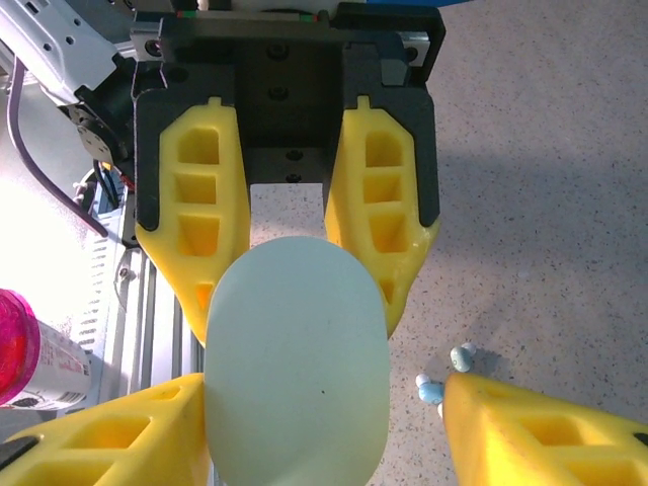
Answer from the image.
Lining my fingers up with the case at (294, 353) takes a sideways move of 0.008 m to the left.
